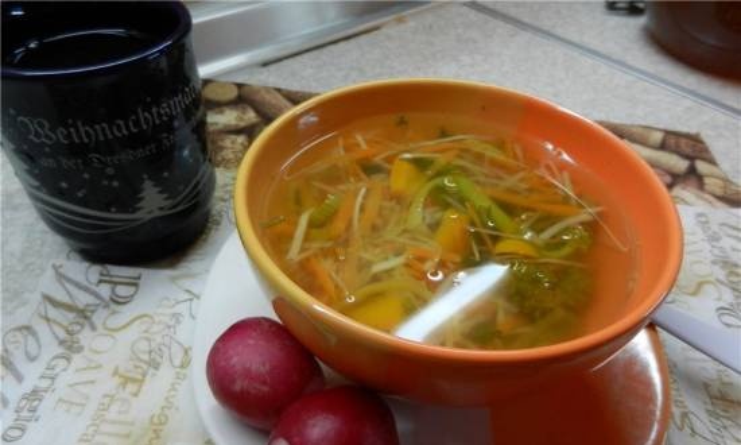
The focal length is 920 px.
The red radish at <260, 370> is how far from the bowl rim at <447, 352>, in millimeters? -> Roughly 74 mm.
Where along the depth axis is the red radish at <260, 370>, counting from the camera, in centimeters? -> Roughly 31.4 cm.
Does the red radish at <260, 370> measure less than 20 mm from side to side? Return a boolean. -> False
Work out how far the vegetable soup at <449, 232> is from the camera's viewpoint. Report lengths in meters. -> Roughly 0.347 m.
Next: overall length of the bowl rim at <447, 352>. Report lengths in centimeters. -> Roughly 13.6 cm.
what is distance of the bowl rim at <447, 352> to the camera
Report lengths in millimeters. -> Roughly 272 mm.
